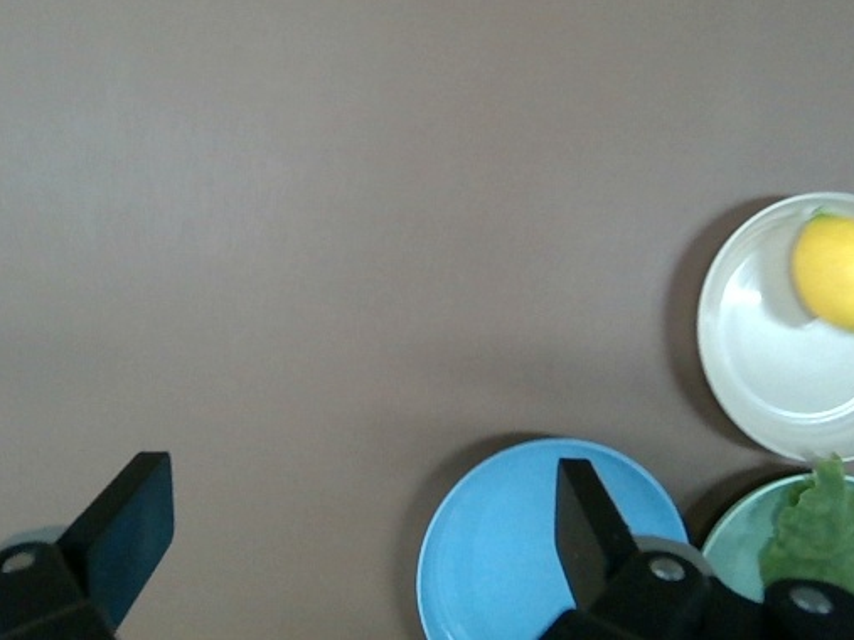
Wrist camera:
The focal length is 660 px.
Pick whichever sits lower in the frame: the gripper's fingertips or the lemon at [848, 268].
the gripper's fingertips

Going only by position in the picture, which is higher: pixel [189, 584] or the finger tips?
the finger tips

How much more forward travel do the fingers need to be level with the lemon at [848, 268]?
282 millimetres

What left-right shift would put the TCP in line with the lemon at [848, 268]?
312 millimetres to the right

